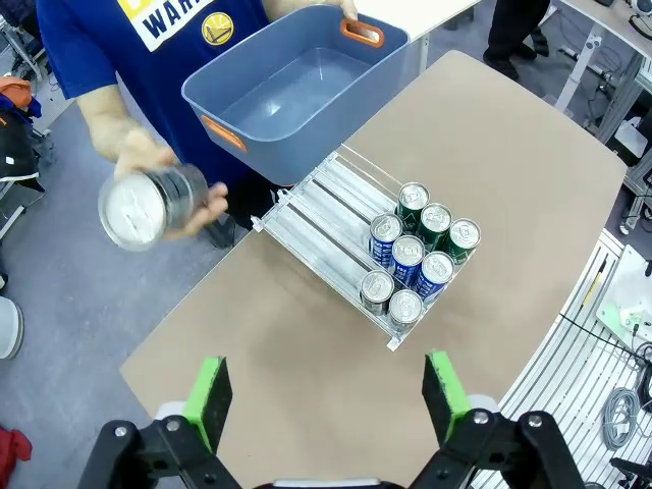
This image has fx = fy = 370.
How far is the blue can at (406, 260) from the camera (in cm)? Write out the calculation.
True size ≈ 4.4 cm
Endpoints: (392, 254), (419, 265)
Size in pixels = √((419 - 392)² + (265 - 254)²) = 29 px
Distance from the camera = focal length × true size / size in pixels = 370 × 4.4 / 29 = 56.1 cm
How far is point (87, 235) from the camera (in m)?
1.86
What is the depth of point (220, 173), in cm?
81.9
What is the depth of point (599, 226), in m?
0.68
